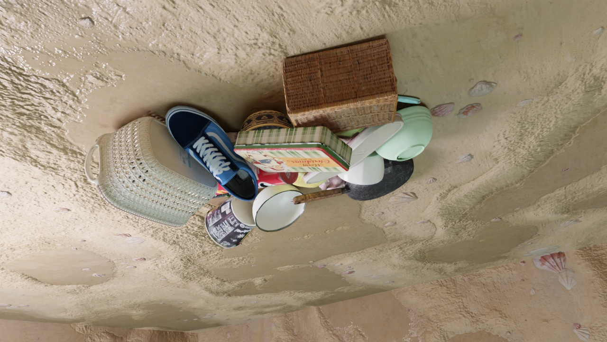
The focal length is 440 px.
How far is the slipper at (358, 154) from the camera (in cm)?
92.2
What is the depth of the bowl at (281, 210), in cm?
120.1
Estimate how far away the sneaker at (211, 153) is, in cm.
86.0
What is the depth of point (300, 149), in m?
0.788
